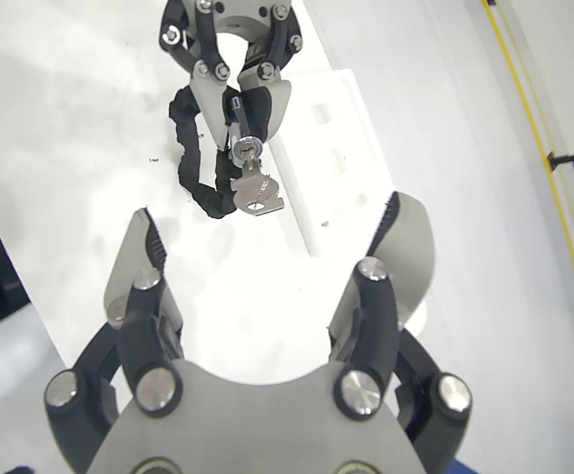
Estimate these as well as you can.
which is deeper point (553, 352) or point (153, 63)
point (553, 352)
what depth is point (283, 138) at
(in inches)
about 16.5 in
how far is point (511, 40) from point (553, 352) in real life
(in inches)
about 101.5 in
What's the distance from my viewpoint to point (71, 185)? (in inches)
about 12.9 in
Point (99, 462) or point (511, 40), farther from camera?
point (511, 40)
Between point (71, 185) and point (99, 462), what's the distance? (in inches)
about 15.3 in
